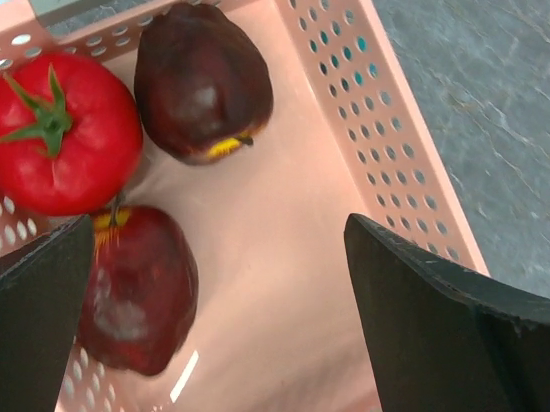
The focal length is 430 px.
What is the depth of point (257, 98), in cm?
21.6
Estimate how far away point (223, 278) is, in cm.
27.1
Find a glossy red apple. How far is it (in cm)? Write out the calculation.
Location: (139, 306)
Edge pixels: (131, 370), (151, 207)
Span in the image = sqrt((151 - 131)^2 + (370 - 207)^2) = 164 px
Physical span ≈ 8.0 cm
Distance = focal length * physical span / span in the image = 430 * 8.0 / 164 = 21.0 cm
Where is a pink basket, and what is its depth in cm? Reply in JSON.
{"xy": [343, 157], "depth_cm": 28.5}
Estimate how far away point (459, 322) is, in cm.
7.7
